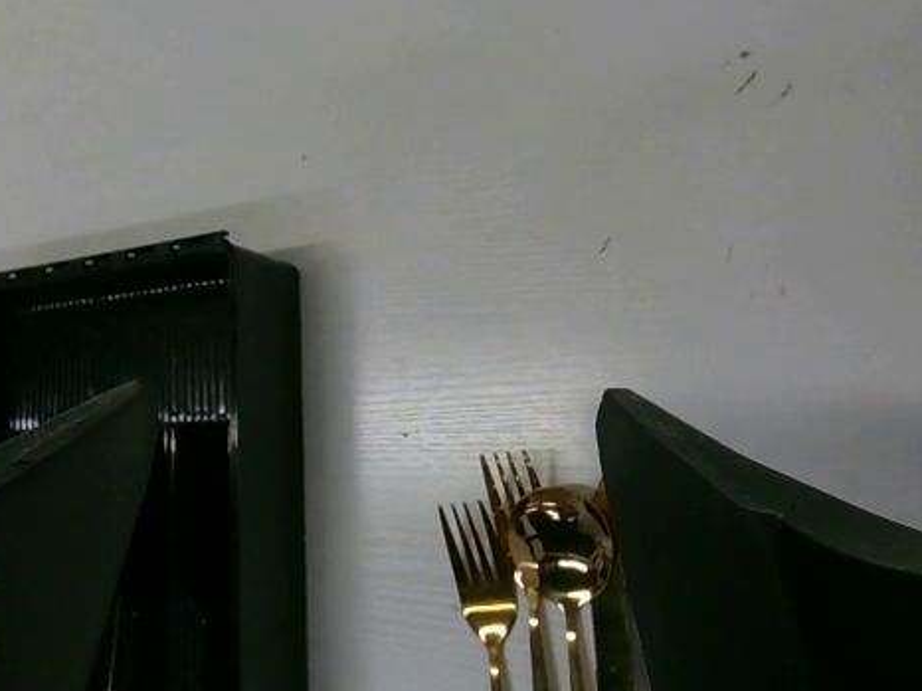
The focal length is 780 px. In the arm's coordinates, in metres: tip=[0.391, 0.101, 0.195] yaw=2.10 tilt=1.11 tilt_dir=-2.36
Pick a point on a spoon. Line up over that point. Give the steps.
Spoon: pixel (558, 533)
Going straight down, the gripper lands at: (595, 426)
Error right in the picture: about -0.007 m
Error up in the picture: about -0.039 m
Picture right, in the arm's axes = (cos(yaw), sin(yaw)) = (cos(2.10), sin(2.10)) = (-0.505, 0.863)
Picture up, in the arm's axes = (-sin(yaw), cos(yaw)) = (-0.863, -0.505)
Move = error right * picture right + error up * picture up = -0.007 * (-0.505, 0.863) + (-0.039) * (-0.863, -0.505) = (0.037, 0.014) m
Target = tip + move = (0.391, 0.101) + (0.037, 0.014) = (0.428, 0.115) m
Distance to move = sqrt(0.037^2 + 0.014^2) = 0.040 m
Lined up before moving (within 0.02 m)? 0.040 >= 0.02, so no
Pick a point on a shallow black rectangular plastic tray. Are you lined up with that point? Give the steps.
Shallow black rectangular plastic tray: pixel (194, 315)
Going straight down, the gripper lands at: (595, 426)
Error right in the picture: about -0.188 m
Error up in the picture: about 0.054 m
Picture right, in the arm's axes = (cos(yaw), sin(yaw)) = (cos(2.10), sin(2.10)) = (-0.505, 0.863)
Picture up, in the arm's axes = (-sin(yaw), cos(yaw)) = (-0.863, -0.505)
Move = error right * picture right + error up * picture up = -0.188 * (-0.505, 0.863) + 0.054 * (-0.863, -0.505) = (0.048, -0.190) m
Target = tip + move = (0.391, 0.101) + (0.048, -0.190) = (0.439, -0.089) m
Distance to move = sqrt(0.048^2 + (-0.190)^2) = 0.196 m
Lined up (within 0.02 m)? 0.196 >= 0.02, so no
